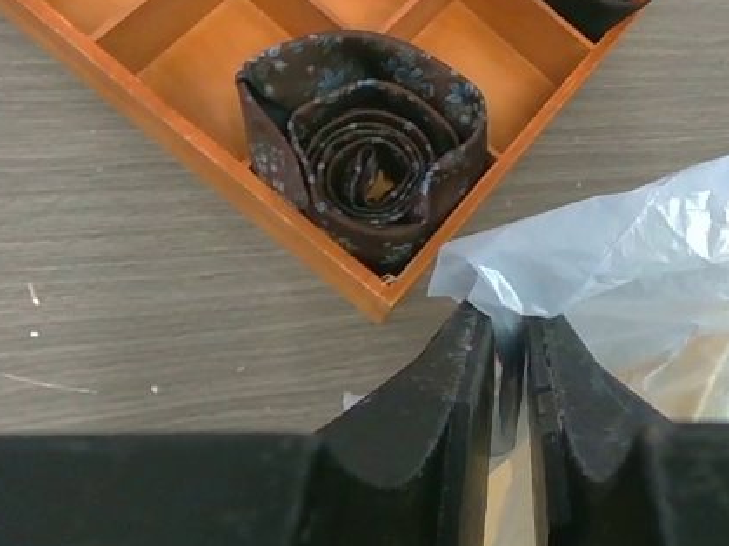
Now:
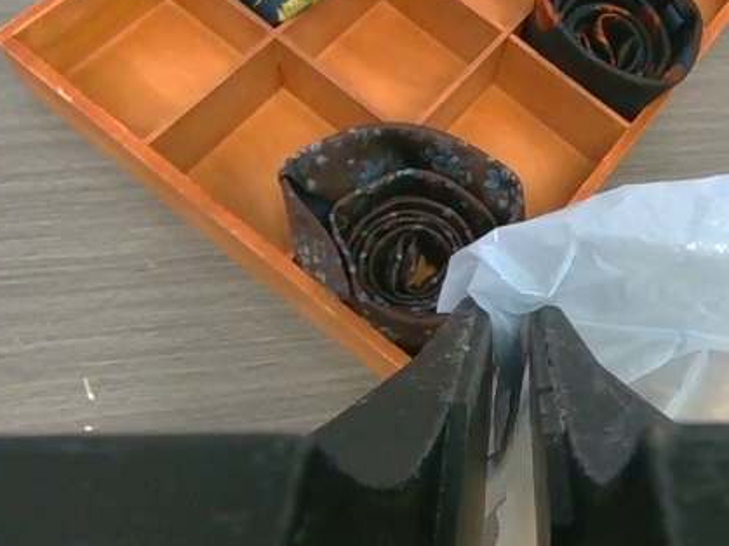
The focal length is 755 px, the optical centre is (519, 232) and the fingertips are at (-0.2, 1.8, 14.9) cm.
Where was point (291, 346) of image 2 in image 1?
[245, 257]
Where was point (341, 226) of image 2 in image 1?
[300, 135]
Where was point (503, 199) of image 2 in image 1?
[466, 114]
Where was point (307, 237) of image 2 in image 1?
[264, 144]
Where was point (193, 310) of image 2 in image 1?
[144, 217]
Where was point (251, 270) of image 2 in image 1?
[204, 178]
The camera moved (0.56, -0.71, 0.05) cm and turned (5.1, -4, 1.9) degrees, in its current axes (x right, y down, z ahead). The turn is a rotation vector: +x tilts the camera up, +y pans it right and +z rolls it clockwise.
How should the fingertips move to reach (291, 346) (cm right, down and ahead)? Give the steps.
Same point in image 1: (245, 257)
Lens distortion: small
Corrected for the turn = (245, 257) rotated by (-5.1, 4, -1.9) degrees = (304, 331)
Shift in y = 331 - 346 = -15 px
Pixels from centre = 331 - 232 = 99 px
Depth = (focal length · move down - pixels from centre · move ahead) / shift = (755 · (-0.71) - 99 · 0.05) / (-15) = (-536.05 - 4.95) / (-15) = -541 / (-15) = 36.1 cm
Right of the camera = (x - centre x) · depth / focal length = (291 - 519) · 36.1 / 755 = -10.9 cm
Down from the camera = (y - centre y) · depth / focal length = (346 - 232) · 36.1 / 755 = 5.5 cm
From the fingertips = (right, down, depth) - fingertips = (-10.9, 5.5, 36.1) - (-0.2, 1.8, 14.9) = (-10.7, 3.7, 21.2) cm
Between the fingers? no
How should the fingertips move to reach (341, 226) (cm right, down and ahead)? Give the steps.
Same point in image 1: (300, 135)
Lens distortion: small
Corrected for the turn = (300, 135) rotated by (-5.1, 4, -1.9) degrees = (356, 210)
Shift in y = 210 - 226 = -16 px
Pixels from centre = 210 - 232 = -22 px
Depth = (focal length · move down - pixels from centre · move ahead) / shift = (755 · (-0.71) - (-22) · 0.05) / (-16) = (-536.05 - (-1.1)) / (-16) = -534.95 / (-16) = 33.4 cm
Right of the camera = (x - centre x) · depth / focal length = (341 - 519) · 33.4 / 755 = -7.9 cm
Down from the camera = (y - centre y) · depth / focal length = (226 - 232) · 33.4 / 755 = -0.3 cm
From the fingertips = (right, down, depth) - fingertips = (-7.9, -0.3, 33.4) - (-0.2, 1.8, 14.9) = (-7.7, -2.1, 18.5) cm
Between the fingers? no
